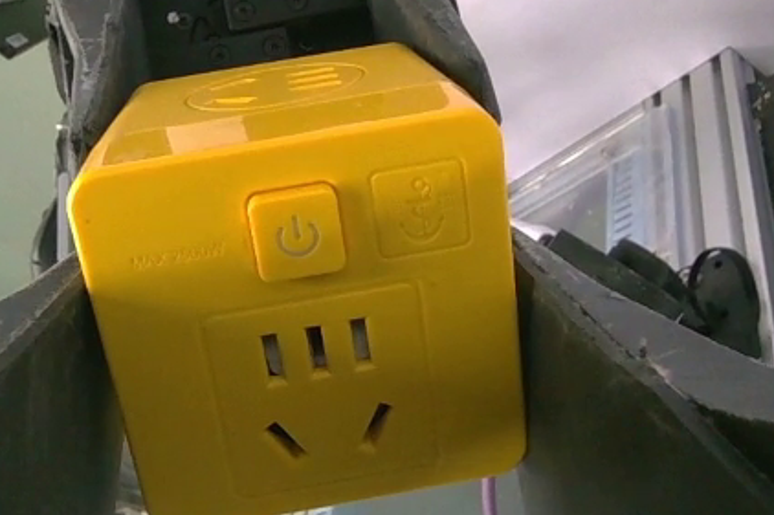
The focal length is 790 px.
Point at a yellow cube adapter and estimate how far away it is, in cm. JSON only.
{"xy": [290, 140], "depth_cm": 10.2}
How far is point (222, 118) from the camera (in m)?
0.116
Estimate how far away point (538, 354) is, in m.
0.085
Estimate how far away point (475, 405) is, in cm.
9.1
